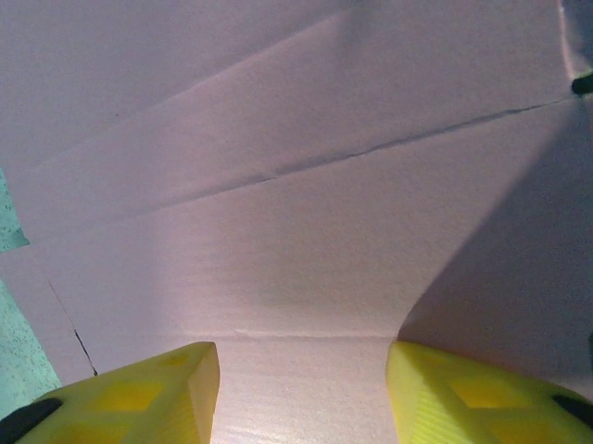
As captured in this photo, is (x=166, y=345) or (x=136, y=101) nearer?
(x=136, y=101)

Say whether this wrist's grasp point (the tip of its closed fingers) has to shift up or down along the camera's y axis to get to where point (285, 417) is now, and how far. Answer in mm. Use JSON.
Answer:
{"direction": "down", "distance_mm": 34}

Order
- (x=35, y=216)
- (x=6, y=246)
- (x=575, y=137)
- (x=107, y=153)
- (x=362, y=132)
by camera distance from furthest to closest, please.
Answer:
(x=6, y=246) > (x=35, y=216) > (x=107, y=153) > (x=362, y=132) > (x=575, y=137)

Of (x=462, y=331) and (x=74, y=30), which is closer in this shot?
(x=462, y=331)

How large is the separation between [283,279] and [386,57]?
6.7 centimetres

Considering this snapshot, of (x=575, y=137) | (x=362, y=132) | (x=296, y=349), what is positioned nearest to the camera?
(x=575, y=137)

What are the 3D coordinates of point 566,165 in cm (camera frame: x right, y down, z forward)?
(5.2, -1.2, 7.0)

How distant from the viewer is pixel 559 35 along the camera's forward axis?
6.5 centimetres

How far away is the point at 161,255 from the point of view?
140mm

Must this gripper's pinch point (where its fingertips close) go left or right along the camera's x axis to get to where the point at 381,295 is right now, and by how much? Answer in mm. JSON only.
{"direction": "right", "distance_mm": 21}

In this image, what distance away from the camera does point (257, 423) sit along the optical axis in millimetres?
138

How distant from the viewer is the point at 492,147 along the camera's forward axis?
0.246ft

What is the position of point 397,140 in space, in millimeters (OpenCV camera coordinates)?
(23, -20, 84)

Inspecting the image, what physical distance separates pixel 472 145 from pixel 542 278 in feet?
0.106

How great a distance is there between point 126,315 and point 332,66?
14.0cm

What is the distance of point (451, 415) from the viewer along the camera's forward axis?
2.29 inches

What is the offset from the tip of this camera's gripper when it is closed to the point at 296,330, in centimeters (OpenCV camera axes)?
(-0.2, -0.1, 2.2)

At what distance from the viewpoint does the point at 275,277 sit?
0.114 meters

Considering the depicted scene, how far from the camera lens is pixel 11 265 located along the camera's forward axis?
21.3 centimetres

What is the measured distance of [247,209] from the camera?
0.112 meters

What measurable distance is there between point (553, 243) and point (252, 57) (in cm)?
8.5

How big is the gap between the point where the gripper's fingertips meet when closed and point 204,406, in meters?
0.026

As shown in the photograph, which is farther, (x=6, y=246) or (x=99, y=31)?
(x=6, y=246)

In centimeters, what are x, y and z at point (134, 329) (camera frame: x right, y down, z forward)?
(-7.4, 4.7, 16.3)

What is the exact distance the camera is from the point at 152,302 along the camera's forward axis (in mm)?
151

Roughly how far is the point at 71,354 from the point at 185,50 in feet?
0.608
